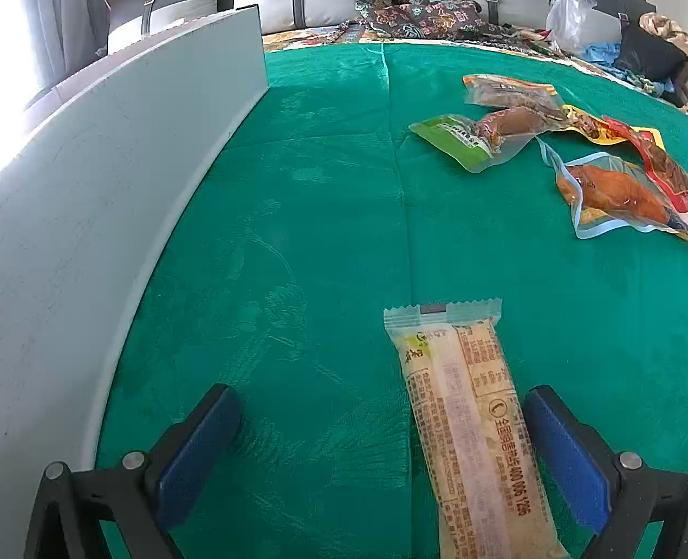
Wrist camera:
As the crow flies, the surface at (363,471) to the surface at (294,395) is 0.036 m.
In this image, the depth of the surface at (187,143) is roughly 0.177 m.
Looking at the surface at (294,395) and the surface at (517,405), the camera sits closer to the surface at (517,405).
